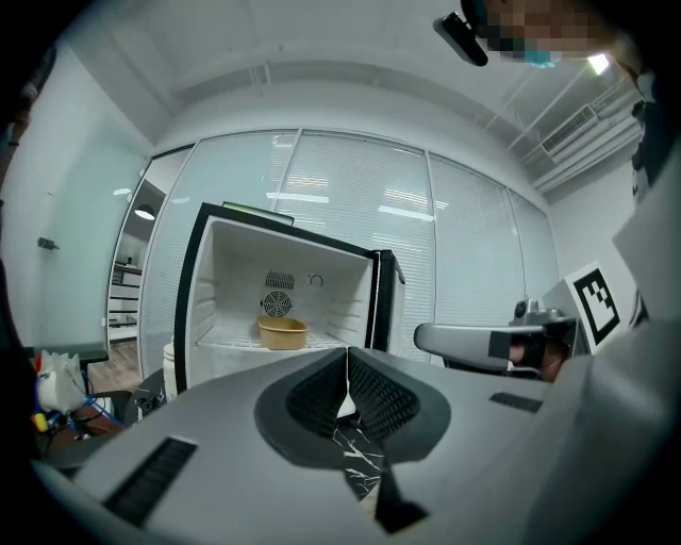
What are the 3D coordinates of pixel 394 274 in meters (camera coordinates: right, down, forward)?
(0.132, 0.010, 0.402)

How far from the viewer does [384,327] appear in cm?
36.7

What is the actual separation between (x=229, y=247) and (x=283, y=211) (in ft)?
2.266

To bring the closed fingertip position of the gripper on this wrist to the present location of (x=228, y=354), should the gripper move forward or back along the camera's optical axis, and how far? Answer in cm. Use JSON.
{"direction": "forward", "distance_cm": 14.7}

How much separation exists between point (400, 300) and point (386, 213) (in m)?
0.655

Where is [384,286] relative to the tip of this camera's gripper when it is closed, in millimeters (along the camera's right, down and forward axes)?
(95, -12, 277)

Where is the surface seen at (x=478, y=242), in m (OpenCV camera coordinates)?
(1.048, -0.218, 1.016)

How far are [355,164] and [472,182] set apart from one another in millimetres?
1111

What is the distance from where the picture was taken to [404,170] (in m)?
1.076

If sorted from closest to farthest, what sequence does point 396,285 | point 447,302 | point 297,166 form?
point 396,285
point 447,302
point 297,166

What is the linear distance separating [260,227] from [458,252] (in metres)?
1.197

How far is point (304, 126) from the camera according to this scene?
1077 millimetres

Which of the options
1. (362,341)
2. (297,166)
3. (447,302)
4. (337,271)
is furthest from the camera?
(297,166)

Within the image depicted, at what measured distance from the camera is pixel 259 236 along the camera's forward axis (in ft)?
0.991

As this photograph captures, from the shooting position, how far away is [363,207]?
996 millimetres

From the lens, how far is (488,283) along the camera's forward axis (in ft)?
3.157

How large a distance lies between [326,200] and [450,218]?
0.912 meters

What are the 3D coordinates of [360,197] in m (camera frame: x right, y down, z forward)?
(0.114, -0.485, 1.007)

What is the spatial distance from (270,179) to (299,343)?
112.8cm

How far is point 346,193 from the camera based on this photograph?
1007mm

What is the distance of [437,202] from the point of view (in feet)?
3.426

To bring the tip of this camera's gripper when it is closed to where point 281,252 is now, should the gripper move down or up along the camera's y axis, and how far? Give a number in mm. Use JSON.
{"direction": "up", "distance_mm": 99}

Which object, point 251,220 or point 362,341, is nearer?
point 251,220

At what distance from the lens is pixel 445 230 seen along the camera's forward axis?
100.6 centimetres

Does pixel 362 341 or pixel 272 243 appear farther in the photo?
pixel 362 341

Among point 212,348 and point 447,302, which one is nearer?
point 212,348

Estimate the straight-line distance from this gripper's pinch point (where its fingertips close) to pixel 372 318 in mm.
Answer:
298
